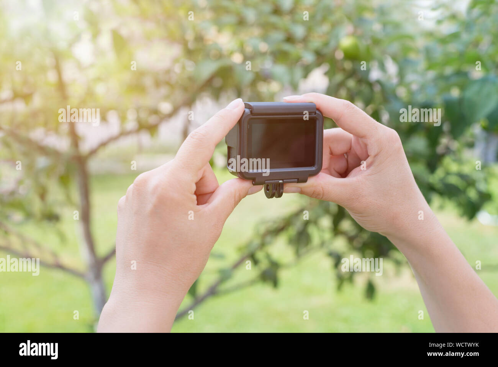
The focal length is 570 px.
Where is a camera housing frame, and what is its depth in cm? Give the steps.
Position in the image: (275, 114)
Endpoints: (241, 177), (315, 104)
Span in the image = √((315 − 241)² + (177 − 104)²) = 104 px
Actual span ≈ 8.2 cm
Depth = focal length × actual span ÷ span in the image = 570 × 8.2 ÷ 104 = 44.9 cm
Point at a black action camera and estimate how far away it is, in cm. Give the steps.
Position in the image: (276, 144)
Endpoints: (227, 165), (323, 124)
Span in the image = √((323 − 227)² + (165 − 124)²) = 104 px
Actual span ≈ 8.2 cm
Depth = focal length × actual span ÷ span in the image = 570 × 8.2 ÷ 104 = 44.9 cm
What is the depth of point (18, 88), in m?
0.681
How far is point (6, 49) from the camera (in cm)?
62.5
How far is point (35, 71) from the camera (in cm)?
66.8
